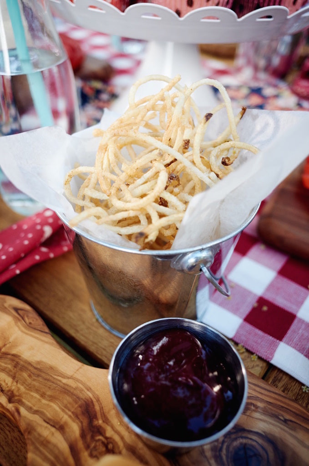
(1) What width must the gripper clear to close on the dark red dipping sauce? (Unit: centimeters) A rough figure will do.
Solution: The dark red dipping sauce: about 5 centimetres.
(2) I need to know which is nearer the camera, the bucket wire handle or the dark red dipping sauce.
Solution: the dark red dipping sauce
